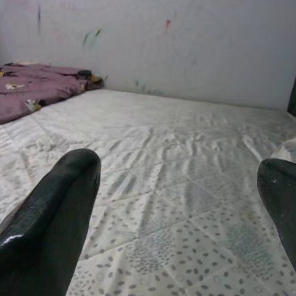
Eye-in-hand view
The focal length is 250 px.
What's the camera's distance to the spot at x=183, y=229? (in centimeters) Round it. Spell it out. -> forty centimetres
The spot at x=16, y=143 and the spot at x=210, y=248: distance? (in centimeters) Round it. Spell it out. -> fifty-five centimetres
Which is the far one, the spot at x=210, y=248 or the spot at x=173, y=128? -> the spot at x=173, y=128
I'd like the distance from the camera to the spot at x=152, y=259. (in centimeters) Round it. Spell it out. -> thirty-four centimetres
Need to know if the spot at x=16, y=143 is further from the camera than the spot at x=279, y=124. True or false? -> false
Give the depth of the spot at x=229, y=155 relative to the camera. (in centimeters) Round it. Spell it out. -> seventy centimetres
What's the length of the vector from the spot at x=152, y=259 to the spot at x=173, y=128? (in centimeters) Round it. Spell it out. -> fifty-nine centimetres
